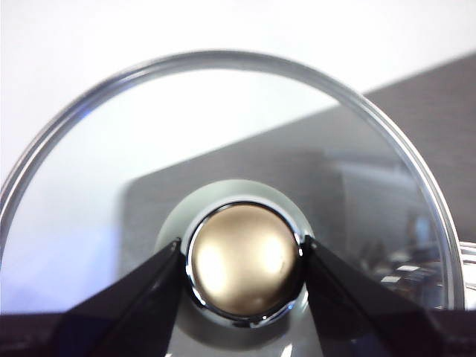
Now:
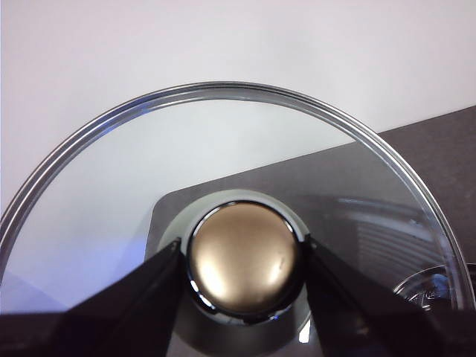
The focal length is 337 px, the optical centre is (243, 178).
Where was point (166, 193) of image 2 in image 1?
[127, 184]
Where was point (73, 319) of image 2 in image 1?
on the gripper
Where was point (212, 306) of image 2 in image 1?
moved
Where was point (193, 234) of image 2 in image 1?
moved
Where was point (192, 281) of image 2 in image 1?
moved
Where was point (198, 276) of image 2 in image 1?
moved
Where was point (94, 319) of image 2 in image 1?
on the gripper
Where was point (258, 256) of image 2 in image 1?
moved
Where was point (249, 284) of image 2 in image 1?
moved
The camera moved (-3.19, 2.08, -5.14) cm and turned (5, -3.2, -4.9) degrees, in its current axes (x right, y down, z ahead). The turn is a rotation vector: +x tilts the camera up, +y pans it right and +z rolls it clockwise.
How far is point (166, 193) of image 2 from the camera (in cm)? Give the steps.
Same point in image 1: (127, 184)
Lens distortion: small
Without the rotation = (127, 184) rotated by (-5, 3.2, 4.9) degrees = (146, 204)
Disparity in x = 146 − 166 = -20 px
Pixels from centre = 146 − 243 = -97 px
Depth = (focal length × move right − pixels from centre × move ahead) ÷ disparity = (337 × (-3.19) − (-97) × (-5.14)) ÷ (-20) = (-1075.03 − 498.58) ÷ (-20) = -1573.61 ÷ (-20) = 78.7 cm
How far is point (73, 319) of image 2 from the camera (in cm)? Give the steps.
Same point in image 1: it moves with the camera, so can't triangulate
Depth ≈ 6.0 cm
